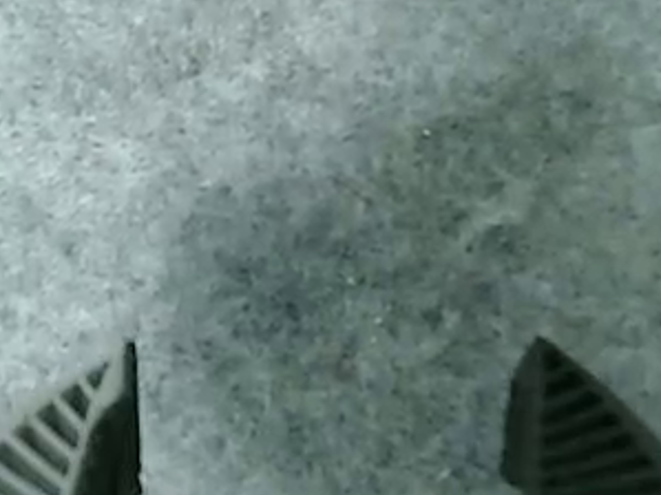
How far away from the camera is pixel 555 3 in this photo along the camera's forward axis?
139 millimetres

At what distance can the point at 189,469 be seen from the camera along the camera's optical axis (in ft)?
0.470

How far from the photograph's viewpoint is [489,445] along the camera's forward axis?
0.472 ft

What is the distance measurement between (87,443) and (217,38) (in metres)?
0.062

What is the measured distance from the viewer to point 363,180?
141 mm

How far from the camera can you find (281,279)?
14.2 cm

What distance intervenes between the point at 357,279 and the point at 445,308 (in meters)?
0.013

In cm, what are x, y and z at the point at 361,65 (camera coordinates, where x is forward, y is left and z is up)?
(14.0, -0.4, 2.5)

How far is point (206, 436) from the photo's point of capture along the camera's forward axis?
0.469 ft

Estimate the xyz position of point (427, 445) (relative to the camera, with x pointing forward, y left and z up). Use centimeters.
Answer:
(14.4, -1.3, -2.7)

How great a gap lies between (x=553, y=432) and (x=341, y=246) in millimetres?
44

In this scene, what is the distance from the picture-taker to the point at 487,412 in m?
0.143

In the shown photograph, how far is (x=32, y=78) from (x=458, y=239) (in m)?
0.064

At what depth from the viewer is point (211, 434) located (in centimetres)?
14.3

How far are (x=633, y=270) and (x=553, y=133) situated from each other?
21 millimetres

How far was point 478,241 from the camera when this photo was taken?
14.2 cm

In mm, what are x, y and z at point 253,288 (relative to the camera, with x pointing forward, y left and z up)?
(142, 11, -6)
